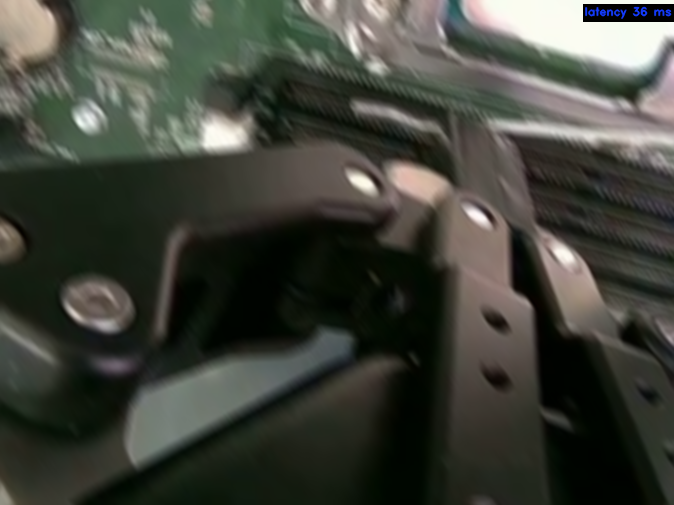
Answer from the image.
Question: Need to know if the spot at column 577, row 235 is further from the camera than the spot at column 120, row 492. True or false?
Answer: True

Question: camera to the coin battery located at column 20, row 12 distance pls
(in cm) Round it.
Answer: 17 centimetres

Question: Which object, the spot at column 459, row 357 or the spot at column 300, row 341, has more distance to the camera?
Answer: The spot at column 300, row 341

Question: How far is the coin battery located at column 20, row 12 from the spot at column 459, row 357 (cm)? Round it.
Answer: 14 centimetres

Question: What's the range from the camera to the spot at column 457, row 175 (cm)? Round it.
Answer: 13 centimetres

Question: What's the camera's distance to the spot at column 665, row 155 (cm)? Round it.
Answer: 16 centimetres

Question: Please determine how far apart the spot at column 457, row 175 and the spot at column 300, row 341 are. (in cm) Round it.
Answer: 4 centimetres

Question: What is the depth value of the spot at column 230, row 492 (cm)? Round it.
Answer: 7 centimetres

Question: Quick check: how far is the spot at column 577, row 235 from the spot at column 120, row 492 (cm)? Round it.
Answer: 13 centimetres

